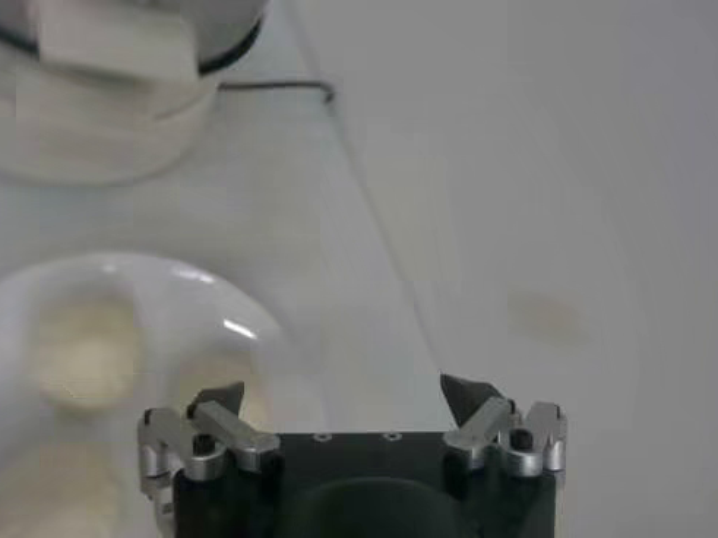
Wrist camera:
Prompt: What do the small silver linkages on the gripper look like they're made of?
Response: Metal

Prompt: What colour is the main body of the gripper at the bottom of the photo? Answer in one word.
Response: Black

Prompt: is the camera less than 1000 millimeters away from the spot at pixel (296, 154)
Response: Yes

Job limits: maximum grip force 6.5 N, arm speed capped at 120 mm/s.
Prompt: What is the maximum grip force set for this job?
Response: 6.5 N

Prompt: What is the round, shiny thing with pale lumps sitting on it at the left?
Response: It is a white plate.

